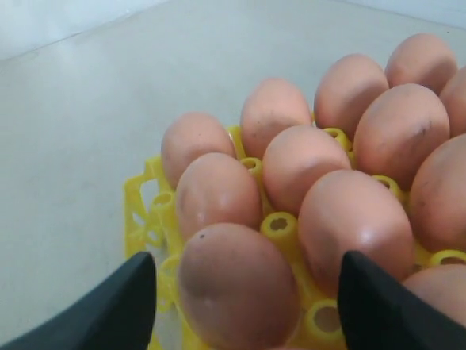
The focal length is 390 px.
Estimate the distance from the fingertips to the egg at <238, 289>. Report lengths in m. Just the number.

0.007

